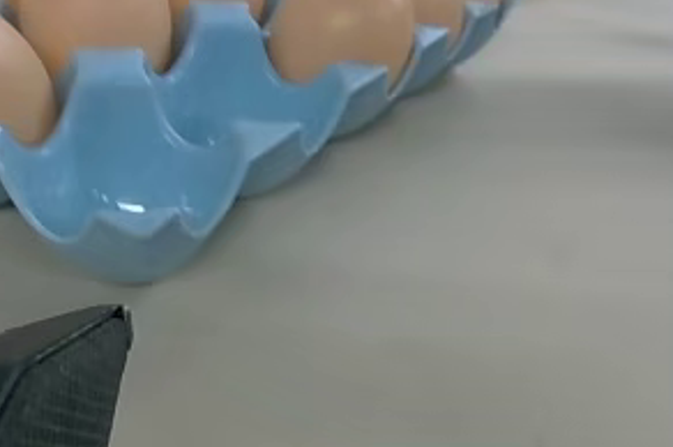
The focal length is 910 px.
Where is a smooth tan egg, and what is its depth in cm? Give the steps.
Pixel: (351, 14)
Edges: (273, 19), (413, 19)
Apparent size = 413 - 273 = 140 px
Actual size ≈ 4.0 cm
Depth = focal length * actual size / apparent size = 910 * 4.0 / 140 = 26.0 cm
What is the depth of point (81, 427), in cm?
8.8
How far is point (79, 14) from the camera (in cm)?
22.6
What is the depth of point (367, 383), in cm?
19.0
